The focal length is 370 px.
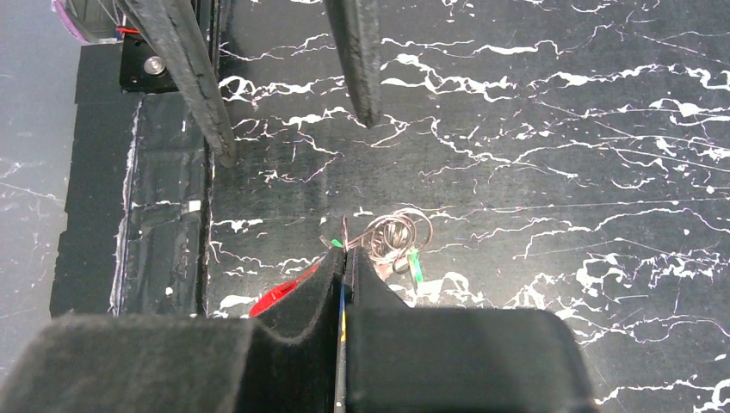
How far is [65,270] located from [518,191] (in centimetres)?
39.2

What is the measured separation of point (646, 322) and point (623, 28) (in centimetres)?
28.6

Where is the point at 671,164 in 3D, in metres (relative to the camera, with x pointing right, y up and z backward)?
(0.280, 0.042, -0.337)

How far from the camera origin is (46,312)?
0.300m

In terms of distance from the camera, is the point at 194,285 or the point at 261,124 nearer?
the point at 194,285

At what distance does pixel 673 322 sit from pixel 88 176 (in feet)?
1.689

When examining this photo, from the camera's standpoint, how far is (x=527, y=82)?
1.171ft

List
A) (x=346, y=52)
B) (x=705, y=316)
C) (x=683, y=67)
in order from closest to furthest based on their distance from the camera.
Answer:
1. (x=346, y=52)
2. (x=705, y=316)
3. (x=683, y=67)

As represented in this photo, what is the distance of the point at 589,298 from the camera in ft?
1.006

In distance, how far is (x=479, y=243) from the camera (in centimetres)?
31.7

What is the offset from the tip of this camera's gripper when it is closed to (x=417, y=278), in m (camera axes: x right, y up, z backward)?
(0.051, -0.039, -0.160)

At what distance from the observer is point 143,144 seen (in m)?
0.340

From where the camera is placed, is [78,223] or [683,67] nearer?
[78,223]

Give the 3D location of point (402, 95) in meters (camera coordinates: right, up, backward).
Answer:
(0.035, 0.108, -0.352)

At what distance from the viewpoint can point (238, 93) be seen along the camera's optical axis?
352 mm

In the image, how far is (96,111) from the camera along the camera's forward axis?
346 millimetres

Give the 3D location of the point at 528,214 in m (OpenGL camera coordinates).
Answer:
(0.141, -0.004, -0.324)

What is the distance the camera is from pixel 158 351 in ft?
0.102

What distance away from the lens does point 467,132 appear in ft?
1.127

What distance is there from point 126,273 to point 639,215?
1.454ft

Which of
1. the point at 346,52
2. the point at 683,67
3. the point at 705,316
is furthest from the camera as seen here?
the point at 683,67

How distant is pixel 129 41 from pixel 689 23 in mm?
560

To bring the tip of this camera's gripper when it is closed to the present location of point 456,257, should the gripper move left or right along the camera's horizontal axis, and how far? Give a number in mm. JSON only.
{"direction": "right", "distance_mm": 84}

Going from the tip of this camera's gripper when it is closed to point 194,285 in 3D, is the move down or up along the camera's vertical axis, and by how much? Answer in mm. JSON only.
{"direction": "down", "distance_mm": 45}

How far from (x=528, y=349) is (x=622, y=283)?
0.347 m

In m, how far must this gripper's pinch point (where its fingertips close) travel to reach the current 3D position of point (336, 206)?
0.178
